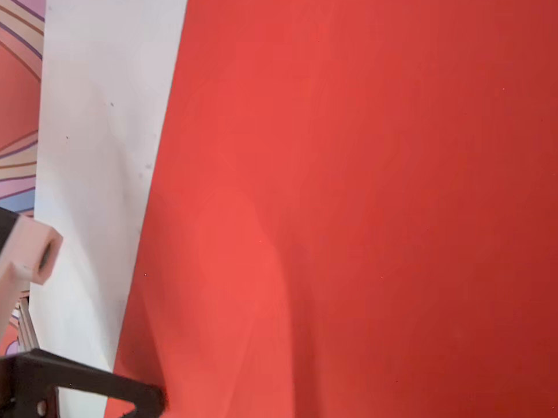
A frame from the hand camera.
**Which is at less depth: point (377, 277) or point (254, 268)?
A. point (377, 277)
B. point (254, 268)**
A. point (377, 277)

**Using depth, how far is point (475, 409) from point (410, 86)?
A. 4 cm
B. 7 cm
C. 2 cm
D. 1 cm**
B. 7 cm

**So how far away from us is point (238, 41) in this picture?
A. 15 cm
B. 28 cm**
A. 15 cm

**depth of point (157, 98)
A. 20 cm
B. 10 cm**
A. 20 cm

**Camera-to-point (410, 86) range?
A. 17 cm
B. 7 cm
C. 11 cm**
C. 11 cm

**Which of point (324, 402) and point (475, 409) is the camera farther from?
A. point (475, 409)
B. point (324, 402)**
B. point (324, 402)

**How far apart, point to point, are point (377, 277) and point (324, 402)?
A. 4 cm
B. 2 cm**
A. 4 cm

